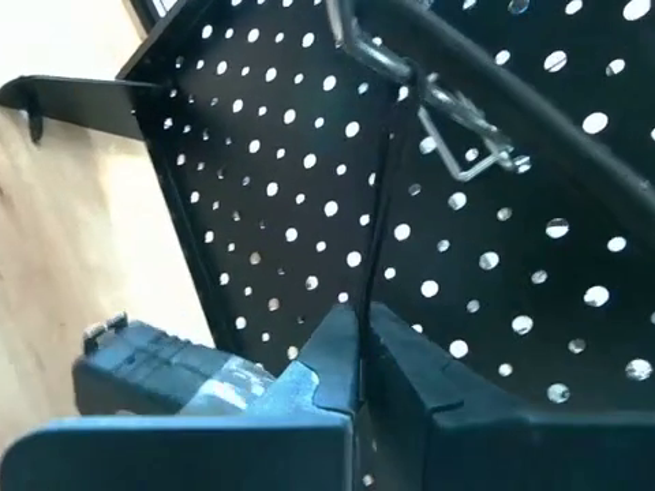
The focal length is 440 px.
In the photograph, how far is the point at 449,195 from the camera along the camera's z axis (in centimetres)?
17.4

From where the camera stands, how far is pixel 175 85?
25.5 centimetres

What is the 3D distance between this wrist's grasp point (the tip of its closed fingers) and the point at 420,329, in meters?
0.078

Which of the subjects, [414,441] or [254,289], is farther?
[254,289]

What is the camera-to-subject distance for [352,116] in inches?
7.83

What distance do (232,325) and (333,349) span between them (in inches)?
6.50

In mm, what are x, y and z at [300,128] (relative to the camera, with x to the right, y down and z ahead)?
(-13, -56, 212)

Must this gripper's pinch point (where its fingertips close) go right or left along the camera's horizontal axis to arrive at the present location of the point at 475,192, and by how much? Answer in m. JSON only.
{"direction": "right", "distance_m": 0.048}

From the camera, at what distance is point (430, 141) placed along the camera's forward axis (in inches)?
7.03

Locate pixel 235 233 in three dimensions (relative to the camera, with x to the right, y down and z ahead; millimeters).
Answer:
(-49, -6, 234)

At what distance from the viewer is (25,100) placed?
21.8cm

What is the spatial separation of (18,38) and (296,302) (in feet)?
0.708

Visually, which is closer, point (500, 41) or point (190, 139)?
point (500, 41)

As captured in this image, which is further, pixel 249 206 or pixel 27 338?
pixel 249 206

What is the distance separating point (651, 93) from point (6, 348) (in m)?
0.247

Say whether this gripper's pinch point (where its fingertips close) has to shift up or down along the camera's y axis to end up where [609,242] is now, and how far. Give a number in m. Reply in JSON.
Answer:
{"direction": "up", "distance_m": 0.020}

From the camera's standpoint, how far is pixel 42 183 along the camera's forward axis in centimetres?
21.3

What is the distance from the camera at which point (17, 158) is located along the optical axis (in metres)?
0.208

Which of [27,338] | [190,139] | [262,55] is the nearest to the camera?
[27,338]

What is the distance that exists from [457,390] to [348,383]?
0.052 feet

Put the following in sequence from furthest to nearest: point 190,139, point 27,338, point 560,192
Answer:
point 190,139
point 27,338
point 560,192

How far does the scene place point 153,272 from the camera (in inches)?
9.63

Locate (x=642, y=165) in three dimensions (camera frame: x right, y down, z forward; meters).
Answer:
(0.102, -0.026, 0.144)

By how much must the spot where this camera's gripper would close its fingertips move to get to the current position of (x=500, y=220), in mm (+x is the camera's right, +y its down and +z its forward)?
(56, -28, 56)

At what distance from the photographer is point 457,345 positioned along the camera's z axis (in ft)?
0.565

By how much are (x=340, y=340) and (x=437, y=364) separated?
0.018m

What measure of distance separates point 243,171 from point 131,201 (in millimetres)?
76
